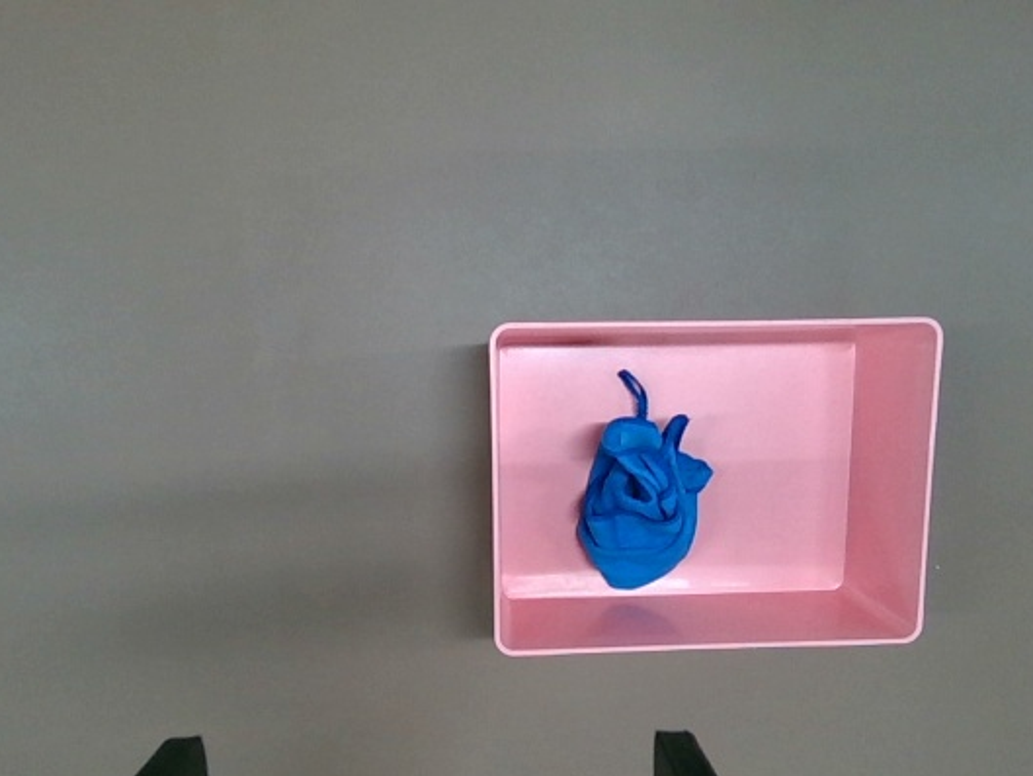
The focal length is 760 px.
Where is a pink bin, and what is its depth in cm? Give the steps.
Position in the image: (813, 411)
Edge pixels: (492, 489), (929, 484)
Size in pixels = sqrt((929 - 492)^2 + (489 - 484)^2) = 437 px
Real size: about 33.5 cm
Distance = focal length * real size / size in pixels = 760 * 33.5 / 437 = 58.3 cm
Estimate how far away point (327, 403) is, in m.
0.625
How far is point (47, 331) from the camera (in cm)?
61.1
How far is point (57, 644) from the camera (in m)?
0.653
